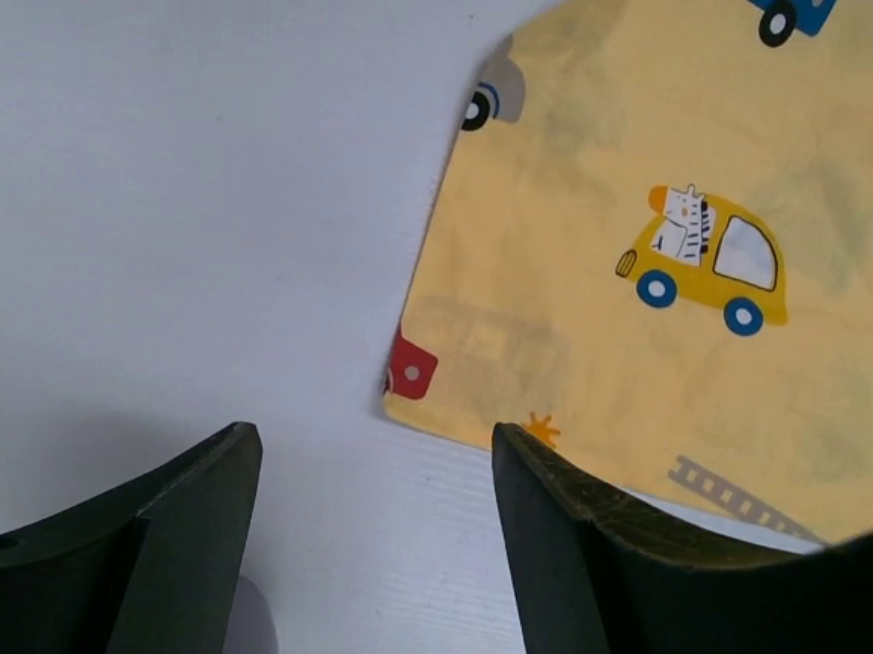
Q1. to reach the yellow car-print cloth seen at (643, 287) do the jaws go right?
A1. Yes.

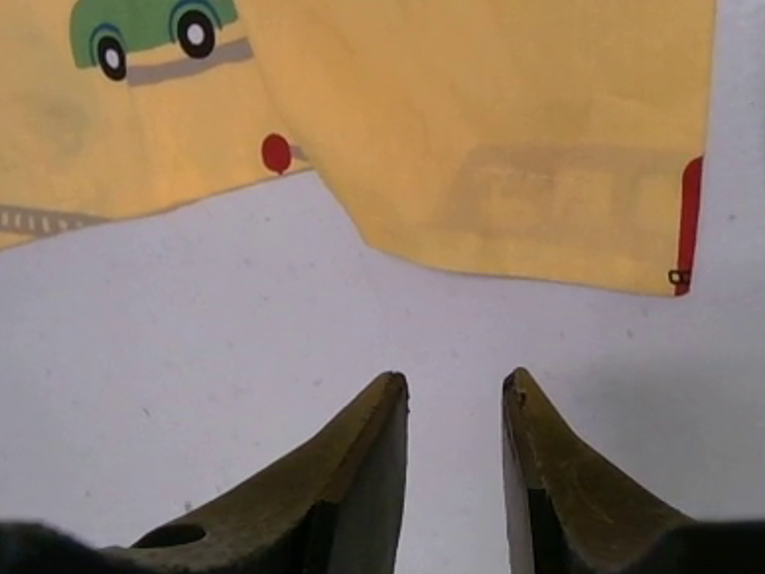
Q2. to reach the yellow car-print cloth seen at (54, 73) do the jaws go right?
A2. No.

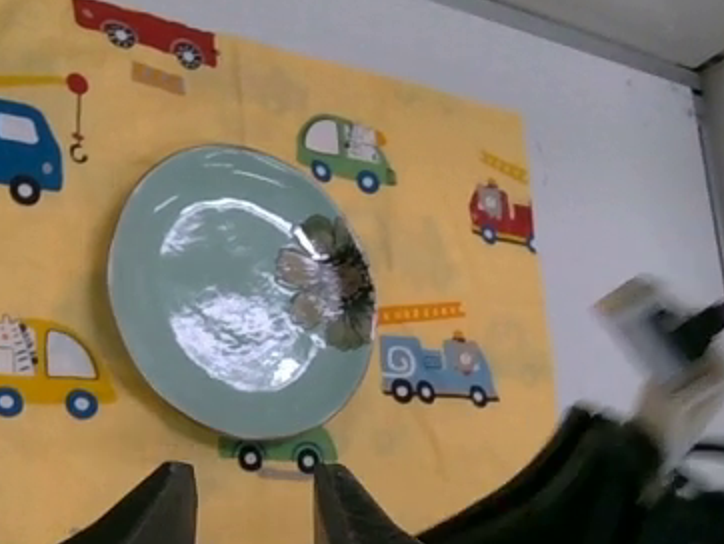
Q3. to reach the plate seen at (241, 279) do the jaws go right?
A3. No.

